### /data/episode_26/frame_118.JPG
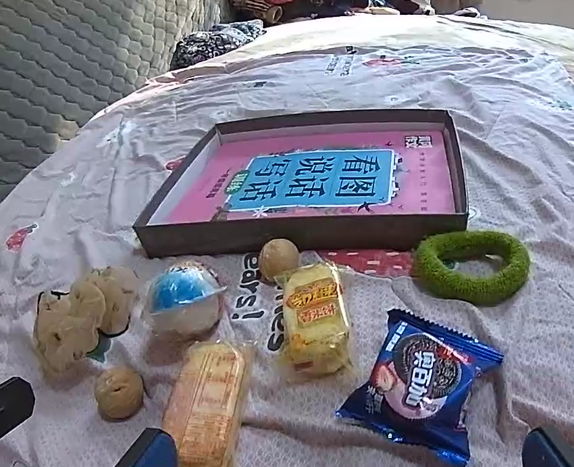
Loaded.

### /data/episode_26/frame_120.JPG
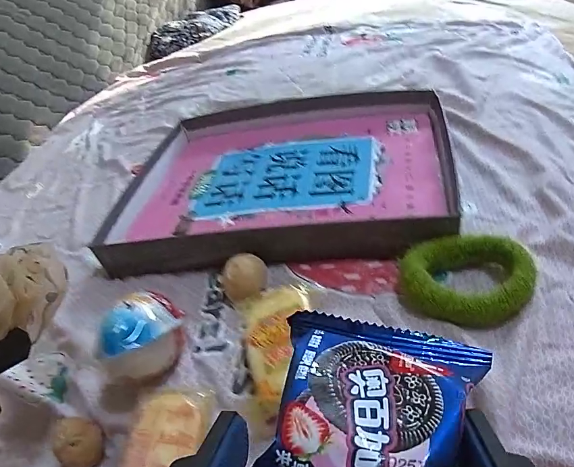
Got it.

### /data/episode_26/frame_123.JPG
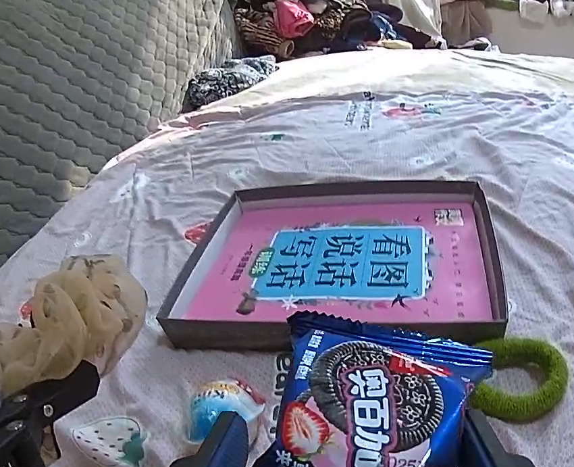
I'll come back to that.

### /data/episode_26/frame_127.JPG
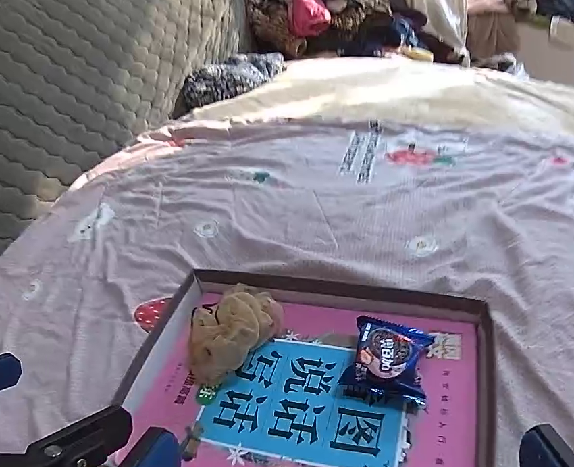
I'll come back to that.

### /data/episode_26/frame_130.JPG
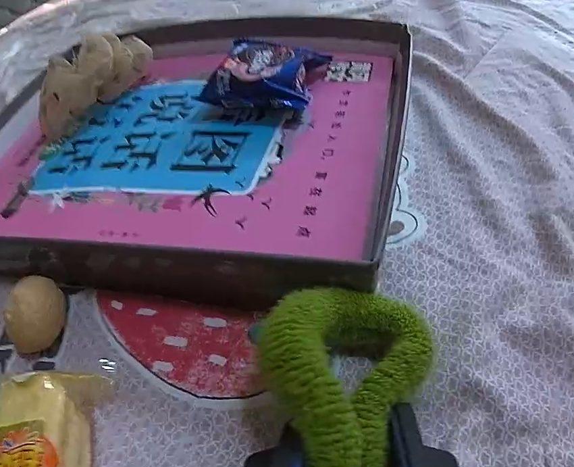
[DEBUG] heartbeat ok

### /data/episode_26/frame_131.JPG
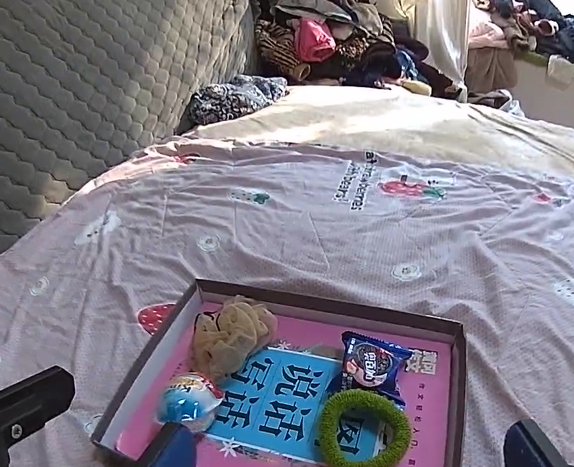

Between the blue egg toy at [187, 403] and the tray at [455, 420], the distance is 0.23m.
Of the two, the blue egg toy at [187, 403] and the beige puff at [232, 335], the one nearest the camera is the blue egg toy.
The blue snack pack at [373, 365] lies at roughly 0.36m from the camera.
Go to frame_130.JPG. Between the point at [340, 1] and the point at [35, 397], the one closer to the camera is the point at [35, 397].
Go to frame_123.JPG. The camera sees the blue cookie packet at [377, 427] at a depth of 0.10m.
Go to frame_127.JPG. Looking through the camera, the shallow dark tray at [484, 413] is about 0.27m away.
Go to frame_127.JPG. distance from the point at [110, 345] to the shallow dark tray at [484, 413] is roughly 0.37m
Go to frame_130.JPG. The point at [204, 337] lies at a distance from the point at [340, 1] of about 0.36m.
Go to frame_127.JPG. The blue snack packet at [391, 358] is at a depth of 0.31m.
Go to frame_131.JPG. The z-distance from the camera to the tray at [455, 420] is 0.31m.
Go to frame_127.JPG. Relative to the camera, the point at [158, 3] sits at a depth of 1.08m.
